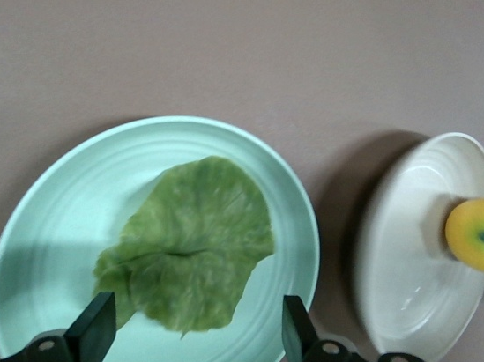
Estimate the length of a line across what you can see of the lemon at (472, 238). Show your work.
Real span ≈ 6.0 cm
Edges: (472, 199), (472, 267)
Span in pixels = 267 - 199 = 68 px
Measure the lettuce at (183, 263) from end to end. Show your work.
Real span ≈ 10.8 cm
Edges: (145, 313), (249, 177)
Span in pixels = sqrt((249 - 145)^2 + (313 - 177)^2) = 171 px
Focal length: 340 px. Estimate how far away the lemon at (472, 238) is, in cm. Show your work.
Distance = focal length * real span / span in pixels = 340 * 6.0 / 68 = 30.0 cm
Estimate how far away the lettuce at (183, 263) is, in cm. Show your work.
Distance = focal length * real span / span in pixels = 340 * 10.8 / 171 = 21.5 cm
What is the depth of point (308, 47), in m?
0.25
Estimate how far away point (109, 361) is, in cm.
21.2
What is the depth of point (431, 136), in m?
0.31
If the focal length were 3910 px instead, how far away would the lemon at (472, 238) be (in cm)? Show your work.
Distance = focal length * real span / span in pixels = 3910 * 6.0 / 68 = 345.0 cm
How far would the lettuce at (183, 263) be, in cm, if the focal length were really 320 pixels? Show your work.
Distance = focal length * real span / span in pixels = 320 * 10.8 / 171 = 20.2 cm
